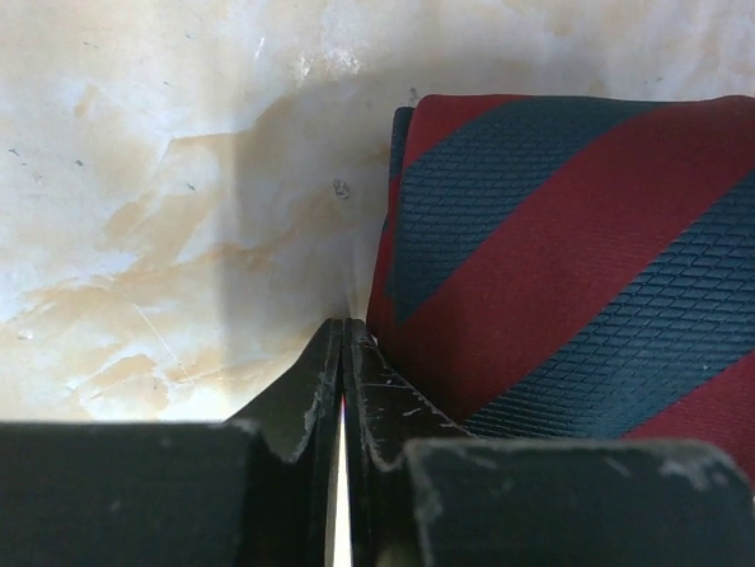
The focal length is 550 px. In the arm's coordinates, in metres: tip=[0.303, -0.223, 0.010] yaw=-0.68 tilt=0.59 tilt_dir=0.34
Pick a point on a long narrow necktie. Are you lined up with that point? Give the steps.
Long narrow necktie: at (594, 281)
Where the gripper would land: (334, 326)
Error right in the image ≈ 0.029 m
Error up in the image ≈ 0.034 m
Image right, in the arm's axes = (cos(yaw), sin(yaw)) = (cos(-0.68), sin(-0.68)) = (0.778, -0.629)
Image up, in the arm's axes = (-sin(yaw), cos(yaw)) = (0.629, 0.778)
Move = error right × image right + error up × image up = 0.029 × (0.778, -0.629) + 0.034 × (0.629, 0.778) = (0.044, 0.008) m
Target = tip + move = (0.303, -0.223) + (0.044, 0.008) = (0.347, -0.215) m
Length of the move = √(0.044² + 0.008²) = 0.045 m
Lined up (within 0.02 m)? 0.045 ≥ 0.02, so no
